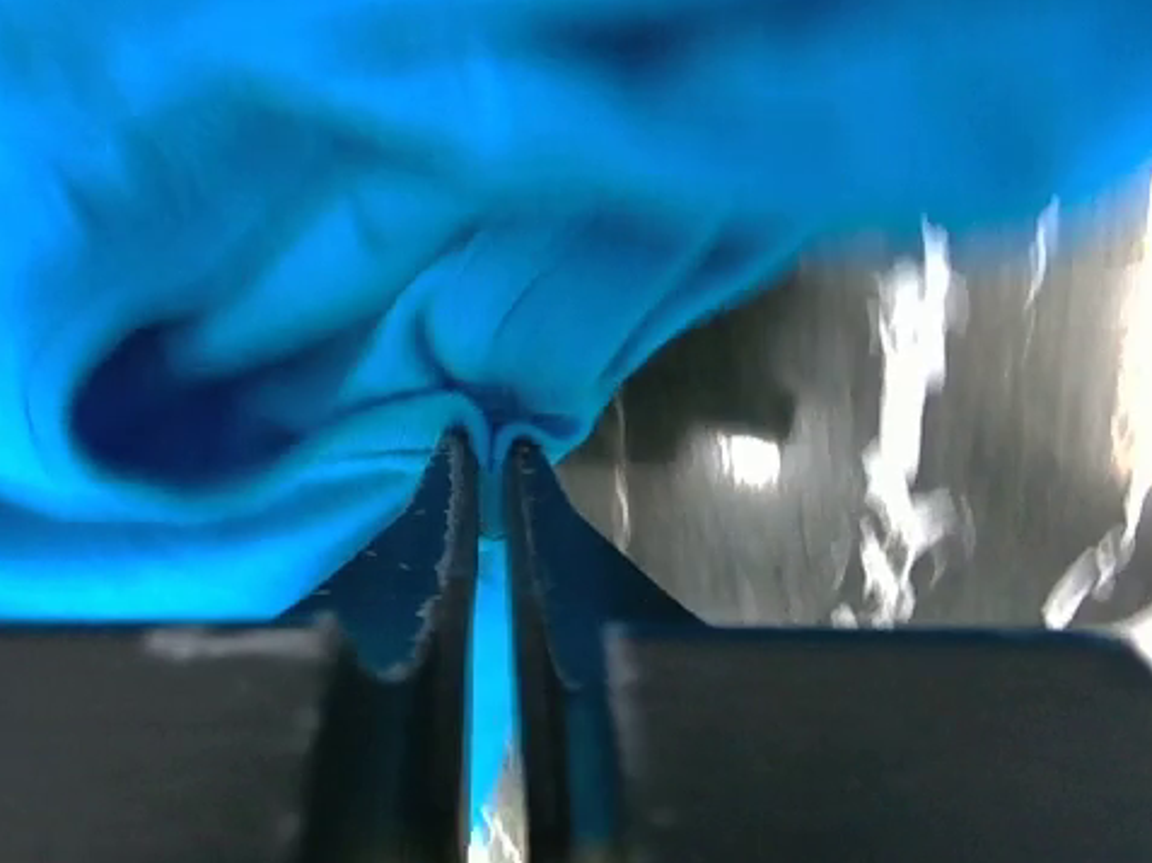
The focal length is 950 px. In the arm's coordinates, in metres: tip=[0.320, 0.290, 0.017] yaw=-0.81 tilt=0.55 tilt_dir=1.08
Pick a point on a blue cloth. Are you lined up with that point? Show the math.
Blue cloth: at (220, 124)
Spot straight below the gripper: (491, 462)
Error right in the picture ≈ -0.038 m
Error up in the picture ≈ 0.051 m
Picture right, in the arm's axes = (cos(yaw), sin(yaw)) = (cos(-0.81), sin(-0.81)) = (0.689, -0.724)
Picture up, in the arm's axes = (-sin(yaw), cos(yaw)) = (0.724, 0.689)
Move = error right × picture right + error up × picture up = -0.038 × (0.689, -0.724) + 0.051 × (0.724, 0.689) = (0.011, 0.063) m
Goal = tip + move = (0.320, 0.290) + (0.011, 0.063) = (0.331, 0.353) m
Distance to move = √(0.011² + 0.063²) = 0.064 m
Lined up (within 0.02 m)? 0.064 ≥ 0.02, so no
